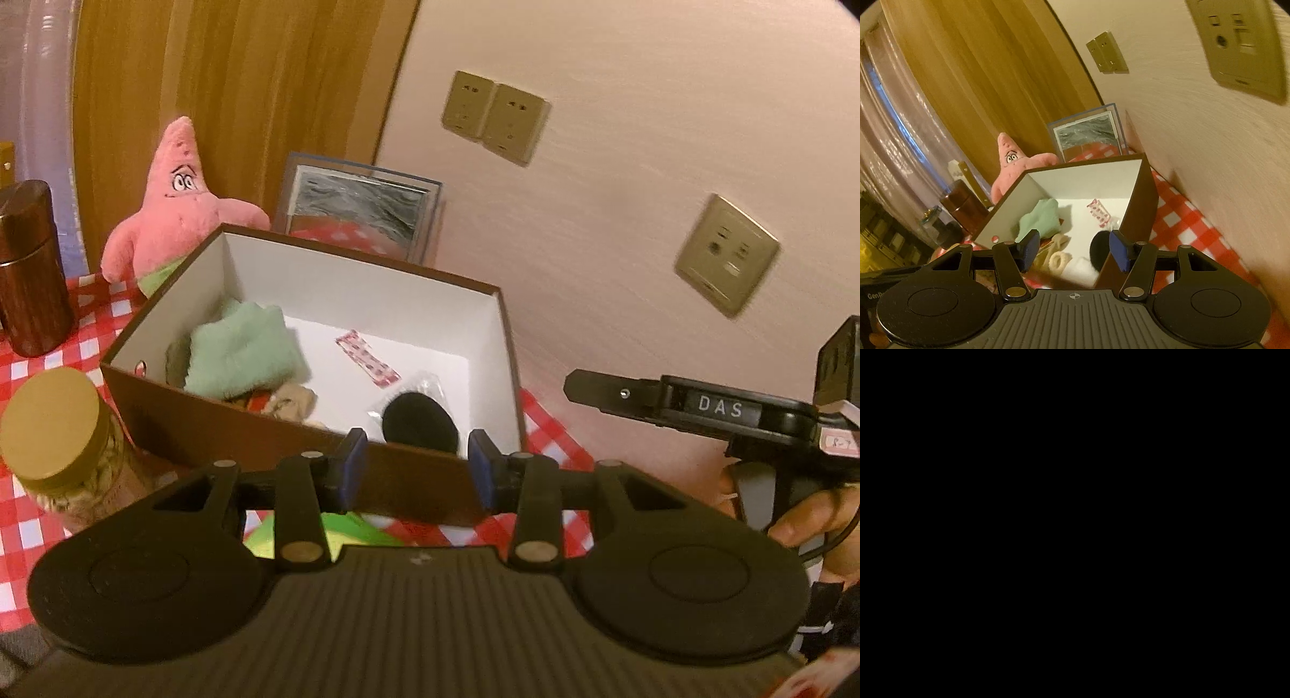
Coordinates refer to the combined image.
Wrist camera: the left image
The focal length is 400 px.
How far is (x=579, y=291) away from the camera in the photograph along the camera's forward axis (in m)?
0.433

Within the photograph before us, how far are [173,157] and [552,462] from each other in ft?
1.775

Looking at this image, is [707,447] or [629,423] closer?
[707,447]

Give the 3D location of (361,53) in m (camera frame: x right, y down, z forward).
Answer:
(-0.092, -0.446, 0.503)

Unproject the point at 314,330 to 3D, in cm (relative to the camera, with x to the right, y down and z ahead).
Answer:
(-13.4, -1.3, 49.6)

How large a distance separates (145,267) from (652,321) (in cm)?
57.3

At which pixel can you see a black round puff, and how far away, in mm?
(419, 421), 390 mm

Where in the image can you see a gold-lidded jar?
[60, 430]

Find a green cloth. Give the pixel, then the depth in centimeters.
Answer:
(242,350), 38.6 centimeters

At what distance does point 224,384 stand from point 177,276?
119 mm

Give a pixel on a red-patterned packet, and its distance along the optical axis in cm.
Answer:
[368,360], 48.0 cm

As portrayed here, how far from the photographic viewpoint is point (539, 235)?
45.8 centimetres

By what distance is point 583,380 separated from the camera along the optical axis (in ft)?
0.679

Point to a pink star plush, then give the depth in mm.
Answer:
[177,209], 394 mm

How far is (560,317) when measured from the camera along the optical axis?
18.17 inches

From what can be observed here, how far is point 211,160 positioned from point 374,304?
1.089ft

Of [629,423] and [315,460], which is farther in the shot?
[629,423]

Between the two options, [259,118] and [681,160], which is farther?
[259,118]

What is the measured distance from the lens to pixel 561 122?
391 mm

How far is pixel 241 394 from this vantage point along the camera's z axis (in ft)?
1.263

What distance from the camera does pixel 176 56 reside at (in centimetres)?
34.6

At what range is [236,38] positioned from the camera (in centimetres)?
38.0

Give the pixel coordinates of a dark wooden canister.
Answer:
(30, 269)
